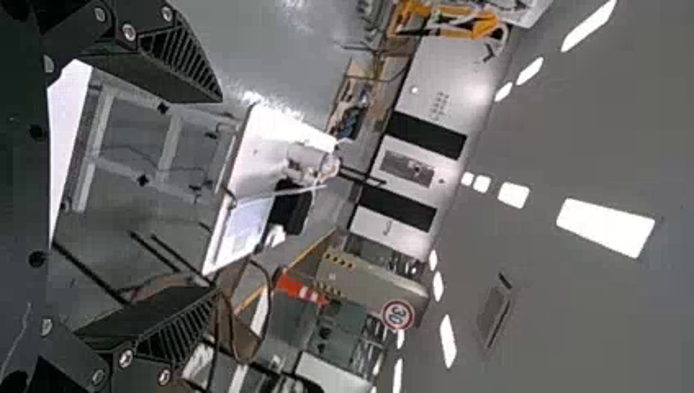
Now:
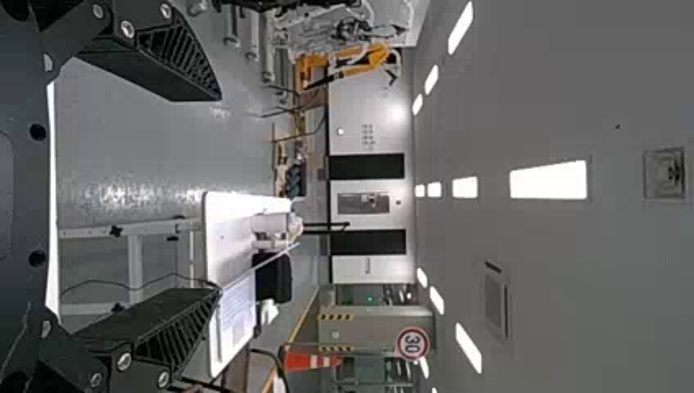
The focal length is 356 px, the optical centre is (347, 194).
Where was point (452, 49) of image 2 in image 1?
[567, 47]
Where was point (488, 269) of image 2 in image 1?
[499, 281]
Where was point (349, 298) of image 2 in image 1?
[358, 249]
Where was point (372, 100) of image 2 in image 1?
[458, 70]
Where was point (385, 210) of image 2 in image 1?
[425, 183]
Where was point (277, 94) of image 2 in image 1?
[366, 29]
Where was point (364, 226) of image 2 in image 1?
[399, 191]
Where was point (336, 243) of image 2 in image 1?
[366, 195]
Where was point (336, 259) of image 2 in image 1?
[361, 210]
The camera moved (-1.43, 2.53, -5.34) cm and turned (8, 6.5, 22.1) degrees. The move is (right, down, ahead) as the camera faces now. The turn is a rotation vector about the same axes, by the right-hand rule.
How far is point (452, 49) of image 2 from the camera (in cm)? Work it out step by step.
Match in image 1: (567, 47)
Lens distortion: small
Corrected for the turn = (567, 47) rotated by (-8, -6.5, -22.1) degrees = (452, 51)
Shift in y = 51 - 49 = 2 px, too small to triangulate
Depth ≈ 545.0 cm
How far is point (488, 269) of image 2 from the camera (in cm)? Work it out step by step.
Match in image 1: (499, 281)
Lens distortion: small
Corrected for the turn = (499, 281) rotated by (-8, -6.5, -22.1) degrees = (488, 273)
Shift in y = 273 - 269 = 4 px, too small to triangulate
Depth ≈ 422.6 cm
